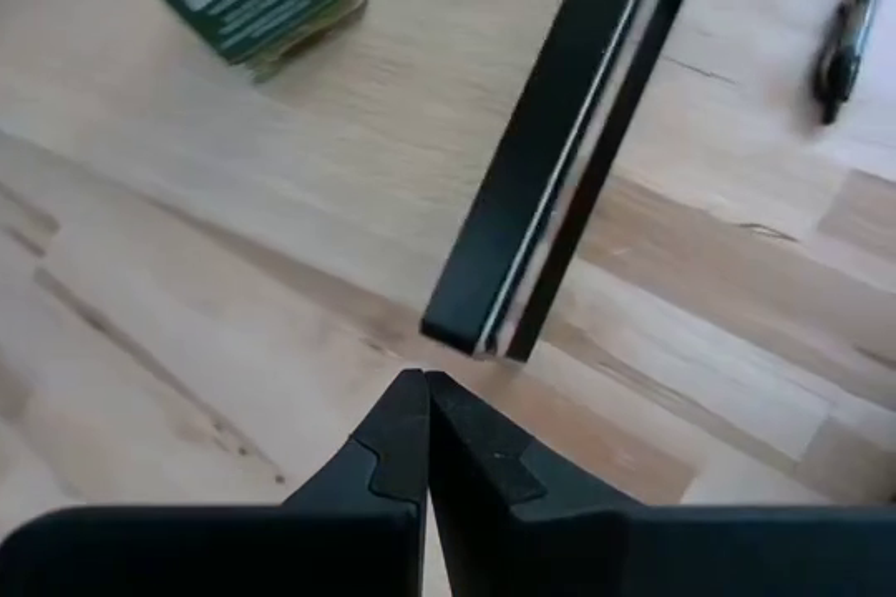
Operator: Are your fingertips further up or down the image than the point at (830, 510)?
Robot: Up
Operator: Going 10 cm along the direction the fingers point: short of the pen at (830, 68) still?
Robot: Yes
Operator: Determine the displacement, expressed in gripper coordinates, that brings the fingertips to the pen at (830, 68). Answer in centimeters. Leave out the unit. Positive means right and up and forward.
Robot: (+18.9, +6.9, +16.1)
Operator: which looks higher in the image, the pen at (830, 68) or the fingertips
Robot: The pen at (830, 68)
